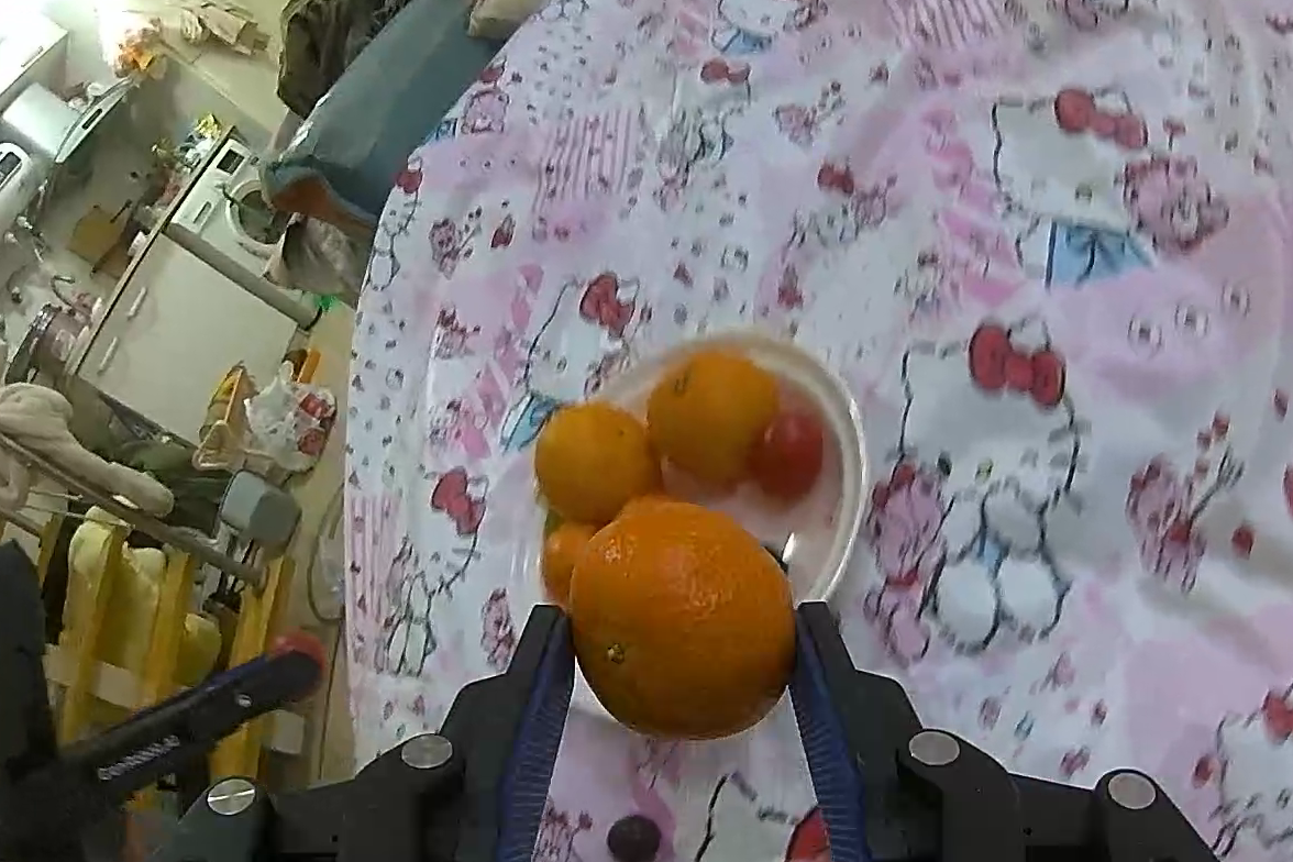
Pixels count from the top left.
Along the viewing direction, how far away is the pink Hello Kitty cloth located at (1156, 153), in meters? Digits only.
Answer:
0.242
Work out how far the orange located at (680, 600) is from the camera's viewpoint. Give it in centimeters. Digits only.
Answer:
10.9
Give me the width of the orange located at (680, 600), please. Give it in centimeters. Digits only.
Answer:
3.8
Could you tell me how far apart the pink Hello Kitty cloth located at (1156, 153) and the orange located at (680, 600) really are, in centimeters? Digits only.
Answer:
31.1
